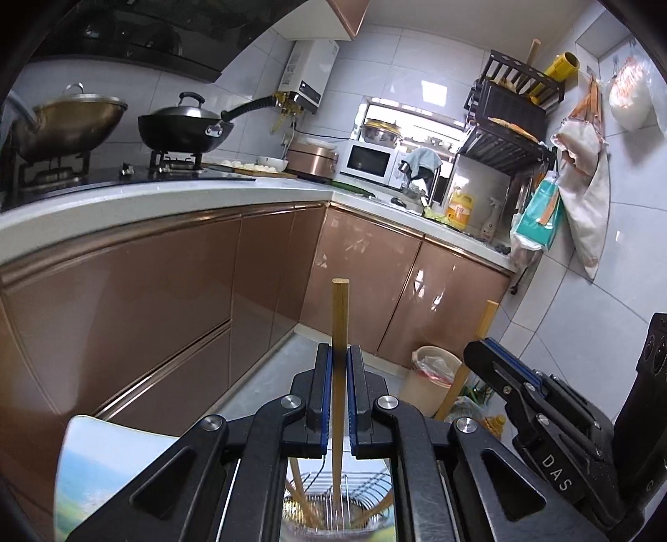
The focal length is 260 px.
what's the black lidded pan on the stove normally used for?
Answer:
cooking food
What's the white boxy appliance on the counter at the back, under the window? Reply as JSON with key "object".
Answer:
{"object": "microwave"}
What distance is the wooden chopstick at pixel (340, 317) from the camera at in cm? Roughly is fine. Don't use digits.
Answer:
eleven centimetres
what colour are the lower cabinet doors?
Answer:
glossy brown
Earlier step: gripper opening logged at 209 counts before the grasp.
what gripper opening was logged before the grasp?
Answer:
The gripper opening was logged at 209 counts.
